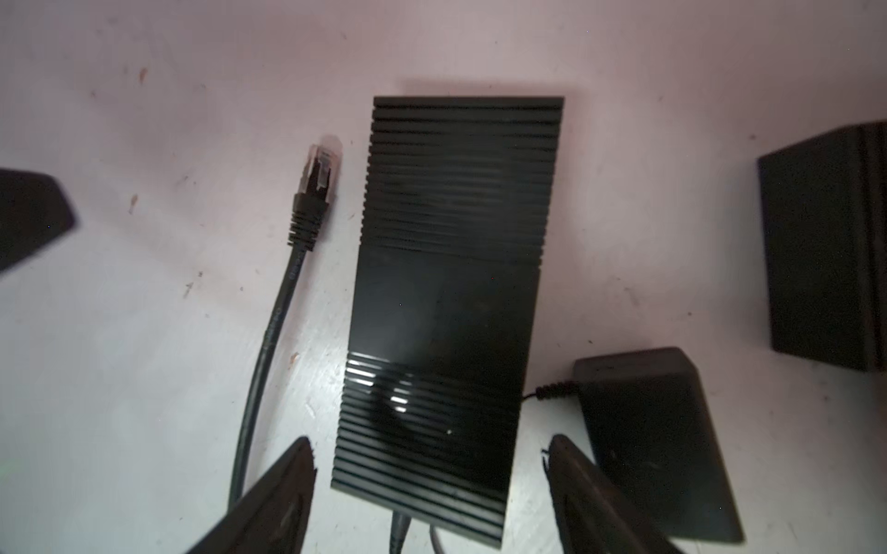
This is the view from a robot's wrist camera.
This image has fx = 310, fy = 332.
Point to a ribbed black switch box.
(452, 307)
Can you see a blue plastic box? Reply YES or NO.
NO
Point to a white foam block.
Not in this picture
